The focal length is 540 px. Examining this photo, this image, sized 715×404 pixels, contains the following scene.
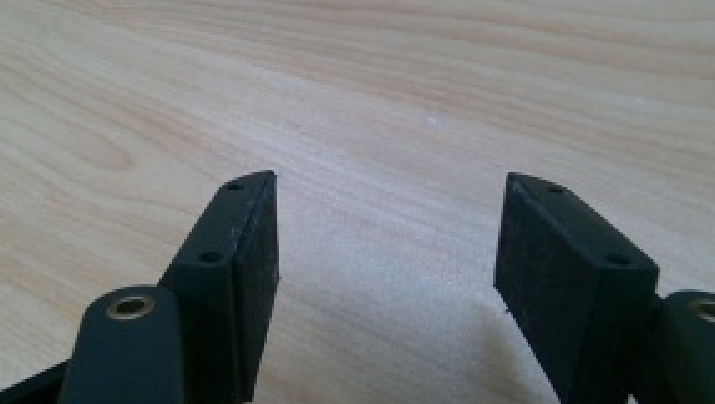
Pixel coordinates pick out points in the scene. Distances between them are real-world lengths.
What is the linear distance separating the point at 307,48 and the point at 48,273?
9.8cm

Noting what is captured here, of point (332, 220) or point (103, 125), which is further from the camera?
point (103, 125)

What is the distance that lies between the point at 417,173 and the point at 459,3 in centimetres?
6.8

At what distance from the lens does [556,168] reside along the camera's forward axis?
137mm

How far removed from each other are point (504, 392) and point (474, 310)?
0.059 feet

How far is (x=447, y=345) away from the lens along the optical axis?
11.6cm

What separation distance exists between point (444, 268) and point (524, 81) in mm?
63

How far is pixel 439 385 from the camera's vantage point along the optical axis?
111 millimetres

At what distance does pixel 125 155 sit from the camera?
0.155 m

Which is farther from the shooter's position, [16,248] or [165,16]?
[165,16]

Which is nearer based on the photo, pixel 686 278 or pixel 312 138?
pixel 686 278

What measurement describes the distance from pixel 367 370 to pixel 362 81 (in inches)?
3.35

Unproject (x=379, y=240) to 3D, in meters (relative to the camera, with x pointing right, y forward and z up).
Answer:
(0.005, 0.131, -0.009)

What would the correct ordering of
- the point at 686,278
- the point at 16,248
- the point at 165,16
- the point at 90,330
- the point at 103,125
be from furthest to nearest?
the point at 165,16 > the point at 103,125 > the point at 16,248 > the point at 686,278 > the point at 90,330

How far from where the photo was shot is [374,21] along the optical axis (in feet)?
0.575

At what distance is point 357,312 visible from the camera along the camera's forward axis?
122 mm

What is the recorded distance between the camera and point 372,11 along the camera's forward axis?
17.8cm

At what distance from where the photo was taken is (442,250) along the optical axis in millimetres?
128

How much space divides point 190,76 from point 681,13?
5.94 inches

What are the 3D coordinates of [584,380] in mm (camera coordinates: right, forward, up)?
(32, 76, -25)

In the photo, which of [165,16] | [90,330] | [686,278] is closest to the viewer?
[90,330]

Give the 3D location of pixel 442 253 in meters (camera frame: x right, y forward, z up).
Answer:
(0.020, 0.128, -0.012)

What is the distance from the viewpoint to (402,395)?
0.365 ft
